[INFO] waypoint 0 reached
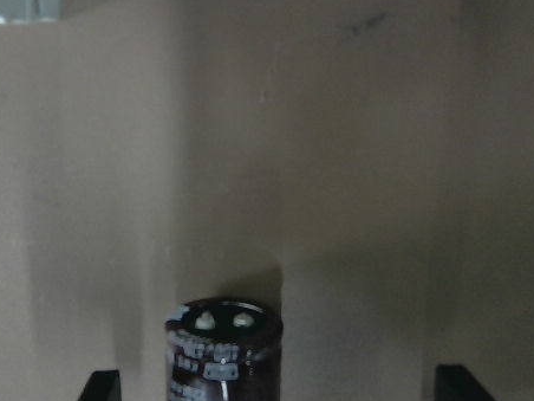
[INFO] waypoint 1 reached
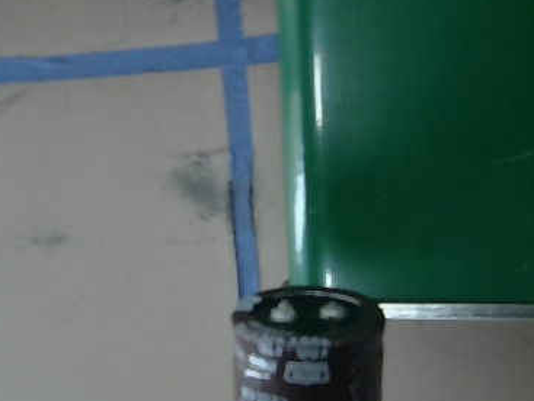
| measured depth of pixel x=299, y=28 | 20.8 cm |
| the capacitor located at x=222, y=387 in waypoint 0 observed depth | 12.9 cm |
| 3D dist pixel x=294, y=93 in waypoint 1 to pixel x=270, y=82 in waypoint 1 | 5.4 cm |
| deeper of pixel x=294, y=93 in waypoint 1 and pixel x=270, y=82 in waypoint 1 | Pixel x=270, y=82 in waypoint 1 |
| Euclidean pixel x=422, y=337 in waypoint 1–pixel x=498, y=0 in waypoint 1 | 14.9 cm |
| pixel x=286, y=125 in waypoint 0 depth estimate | 14.2 cm |
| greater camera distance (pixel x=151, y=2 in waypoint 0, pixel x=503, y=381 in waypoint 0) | Pixel x=503, y=381 in waypoint 0 |
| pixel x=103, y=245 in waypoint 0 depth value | 15.1 cm |
